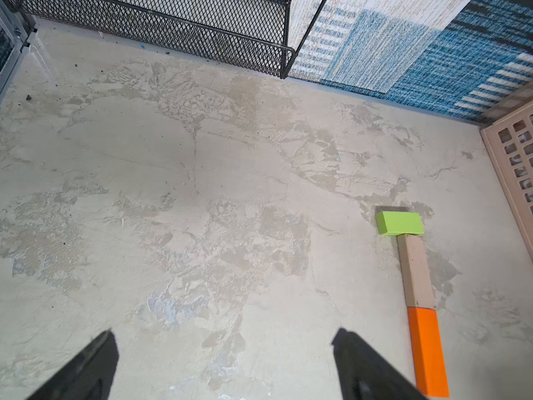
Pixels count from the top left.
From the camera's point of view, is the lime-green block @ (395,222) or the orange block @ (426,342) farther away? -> The lime-green block, by depth.
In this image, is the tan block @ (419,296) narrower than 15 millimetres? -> No.
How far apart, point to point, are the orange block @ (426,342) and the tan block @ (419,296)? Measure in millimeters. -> Around 50 millimetres.
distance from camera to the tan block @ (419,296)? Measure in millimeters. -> Around 309 millimetres.
